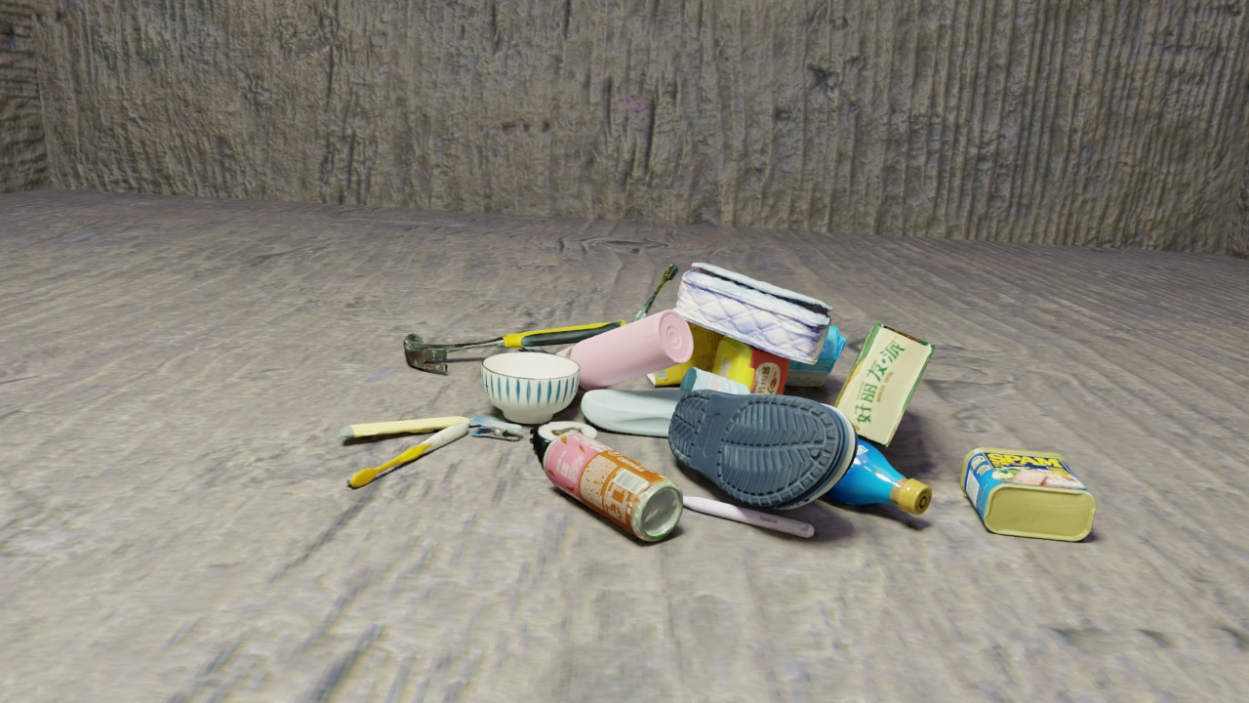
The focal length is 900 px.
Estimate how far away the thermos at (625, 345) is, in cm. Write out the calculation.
Edge pixels: (579, 369), (691, 331)
True size across the view ≈ 14.6 cm
Size in the image = √((691 - 579)² + (369 - 331)²) = 118 px
Distance = focal length × true size / size in the image = 900 × 14.6 / 118 = 111.4 cm
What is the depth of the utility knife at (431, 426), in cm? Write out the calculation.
Edge pixels: (344, 426), (521, 427)
True size across the view ≈ 19.9 cm
Size in the image = √((521 - 344)² + (427 - 426)²) = 177 px
Distance = focal length × true size / size in the image = 900 × 19.9 / 177 = 101.2 cm
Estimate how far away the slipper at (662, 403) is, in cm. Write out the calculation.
Edge pixels: (589, 422), (747, 387)
True size across the view ≈ 19.1 cm
Size in the image = √((747 - 589)² + (422 - 387)²) = 162 px
Distance = focal length × true size / size in the image = 900 × 19.1 / 162 = 106.1 cm
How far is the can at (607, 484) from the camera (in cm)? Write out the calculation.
Edge pixels: (532, 437), (678, 522)
True size across the view ≈ 15.5 cm
Size in the image = √((678 - 532)² + (522 - 437)²) = 169 px
Distance = focal length × true size / size in the image = 900 × 15.5 / 169 = 82.5 cm
